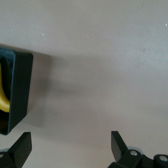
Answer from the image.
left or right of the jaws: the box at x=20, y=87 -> left
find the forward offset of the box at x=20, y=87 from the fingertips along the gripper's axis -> 22.5 cm
